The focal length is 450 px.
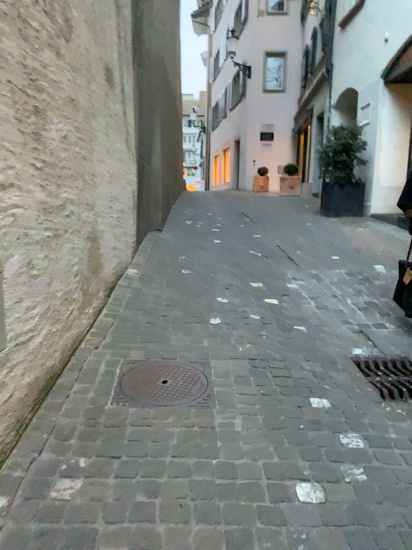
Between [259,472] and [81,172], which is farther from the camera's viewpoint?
[81,172]

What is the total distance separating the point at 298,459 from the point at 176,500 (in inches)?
21.3

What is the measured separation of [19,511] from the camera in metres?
1.51

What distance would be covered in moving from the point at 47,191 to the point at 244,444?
142 centimetres

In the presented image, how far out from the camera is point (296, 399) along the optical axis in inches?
90.5

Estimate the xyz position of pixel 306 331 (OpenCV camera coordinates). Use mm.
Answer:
(712, 433, 3186)

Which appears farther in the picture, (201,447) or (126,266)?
(126,266)

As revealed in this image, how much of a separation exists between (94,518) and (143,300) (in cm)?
215

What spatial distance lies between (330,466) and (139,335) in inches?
60.4

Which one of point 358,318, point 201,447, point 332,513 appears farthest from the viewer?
point 358,318

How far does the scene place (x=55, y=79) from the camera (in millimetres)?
2207

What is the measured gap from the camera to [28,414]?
1.91 metres

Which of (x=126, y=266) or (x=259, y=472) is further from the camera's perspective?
(x=126, y=266)

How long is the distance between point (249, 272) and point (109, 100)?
2017 mm

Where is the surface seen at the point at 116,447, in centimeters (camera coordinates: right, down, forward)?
(-37, 73, 186)

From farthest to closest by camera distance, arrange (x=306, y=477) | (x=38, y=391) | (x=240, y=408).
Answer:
(x=240, y=408)
(x=38, y=391)
(x=306, y=477)

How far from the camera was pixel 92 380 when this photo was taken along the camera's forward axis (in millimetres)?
2375

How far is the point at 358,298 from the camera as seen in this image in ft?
12.7

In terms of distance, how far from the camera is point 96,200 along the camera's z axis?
3.07 metres

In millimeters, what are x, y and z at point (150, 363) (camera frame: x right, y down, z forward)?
(-318, 545, 2637)

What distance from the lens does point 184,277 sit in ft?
13.9

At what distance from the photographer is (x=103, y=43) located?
11.0 feet

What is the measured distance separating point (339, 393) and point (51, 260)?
63.2 inches
